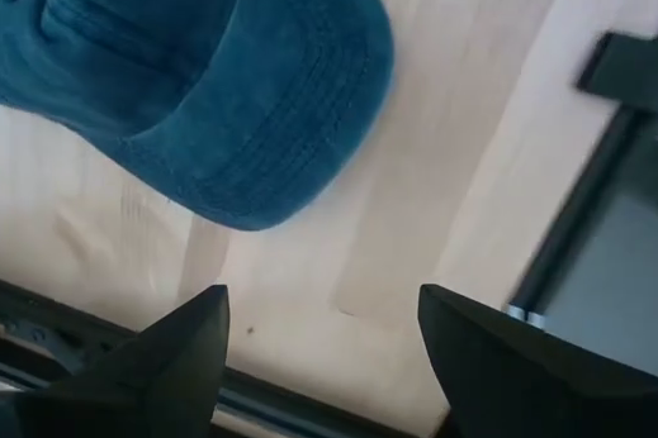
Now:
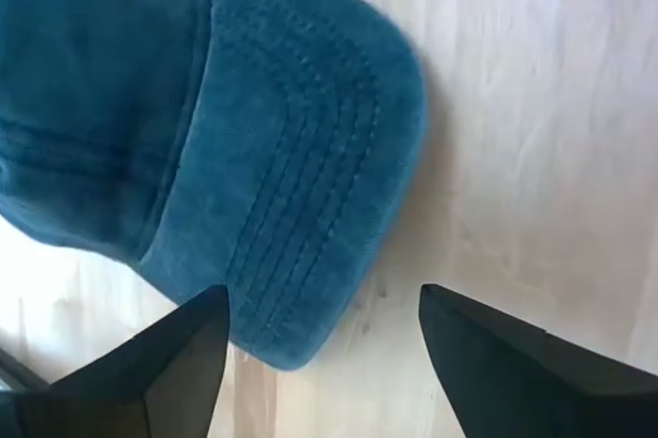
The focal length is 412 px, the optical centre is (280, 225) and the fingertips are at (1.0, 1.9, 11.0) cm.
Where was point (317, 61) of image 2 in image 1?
[330, 10]
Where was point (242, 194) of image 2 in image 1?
[264, 100]
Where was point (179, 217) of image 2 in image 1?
[198, 109]
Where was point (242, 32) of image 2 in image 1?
out of view
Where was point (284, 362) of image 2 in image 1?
[255, 224]
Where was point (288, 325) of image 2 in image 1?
[277, 198]
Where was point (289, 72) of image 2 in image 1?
[309, 14]
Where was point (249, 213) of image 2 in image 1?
[267, 115]
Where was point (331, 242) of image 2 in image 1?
[326, 145]
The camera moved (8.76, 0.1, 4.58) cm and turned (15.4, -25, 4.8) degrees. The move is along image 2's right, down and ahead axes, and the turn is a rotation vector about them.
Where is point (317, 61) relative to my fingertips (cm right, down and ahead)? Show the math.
Same point in image 1: (330, 10)
Lens distortion: small
Corrected for the turn = (330, 10) rotated by (-15.4, 25, -4.8) degrees = (504, 106)
Disparity in x = 504 - 317 = 187 px
Pixels from centre = 504 - 280 = 224 px
Depth = (focal length × move right - pixels from centre × move ahead) / disparity = (412 × 8.76 - 224 × 4.58) / 187 = (3609.12 - 1025.92) / 187 = 2583.2 / 187 = 13.8 cm
Right of the camera = (x - centre x) × depth / focal length = (317 - 280) × 13.8 / 412 = 1.2 cm
Down from the camera = (y - centre y) × depth / focal length = (61 - 225) × 13.8 / 412 = -5.5 cm
From the fingertips = (right, down, depth) - fingertips = (1.2, -5.5, 13.8) - (1.0, 1.9, 11.0) = (0.2, -7.4, 2.8) cm
Between the fingers? no
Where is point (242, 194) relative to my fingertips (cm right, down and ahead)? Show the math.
Same point in image 1: (264, 100)
Lens distortion: small
Corrected for the turn = (264, 100) rotated by (-15.4, 25, -4.8) degrees = (444, 205)
Disparity in x = 444 - 242 = 202 px
Pixels from centre = 444 - 280 = 164 px
Depth = (focal length × move right - pixels from centre × move ahead) / disparity = (412 × 8.76 - 164 × 4.58) / 202 = (3609.12 - 751.12) / 202 = 2858 / 202 = 14.1 cm
Right of the camera = (x - centre x) × depth / focal length = (242 - 280) × 14.1 / 412 = -1.3 cm
Down from the camera = (y - centre y) × depth / focal length = (194 - 225) × 14.1 / 412 = -1.1 cm
From the fingertips = (right, down, depth) - fingertips = (-1.3, -1.1, 14.1) - (1.0, 1.9, 11.0) = (-2.3, -3.0, 3.1) cm
Between the fingers? no
